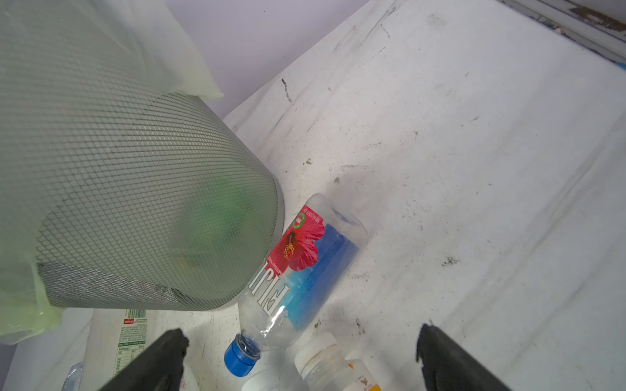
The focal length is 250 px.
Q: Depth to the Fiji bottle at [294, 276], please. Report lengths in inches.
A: 8.6
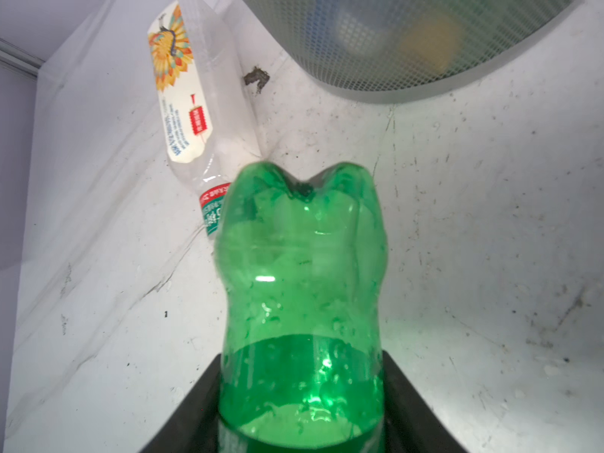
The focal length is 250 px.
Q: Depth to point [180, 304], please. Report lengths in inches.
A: 9.6
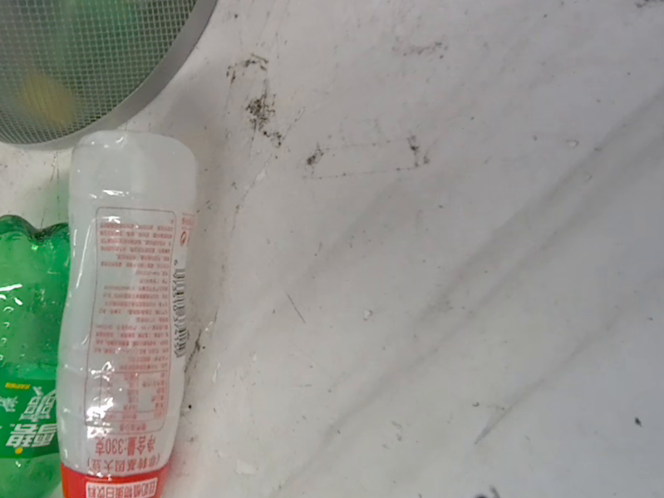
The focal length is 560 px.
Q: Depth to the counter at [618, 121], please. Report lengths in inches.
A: 9.3
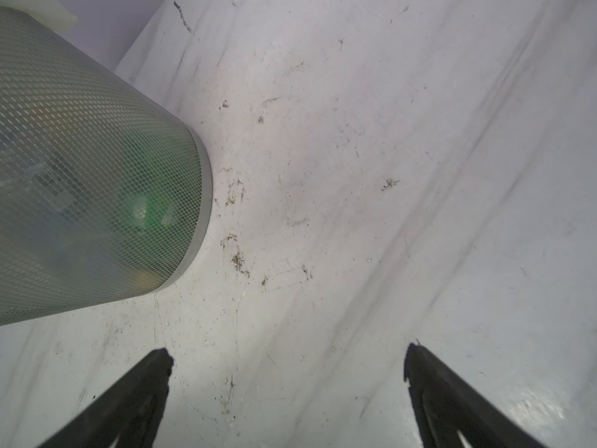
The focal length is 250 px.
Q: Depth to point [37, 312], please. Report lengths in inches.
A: 7.2
